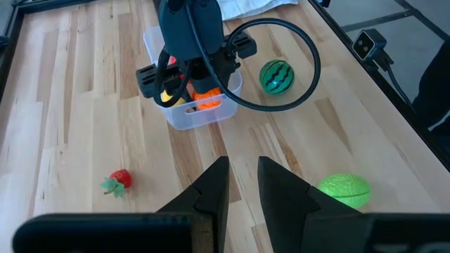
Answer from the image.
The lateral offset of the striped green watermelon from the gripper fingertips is seventy-six millimetres right.
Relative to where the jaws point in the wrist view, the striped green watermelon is nine millimetres up.
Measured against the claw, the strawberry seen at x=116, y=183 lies left.
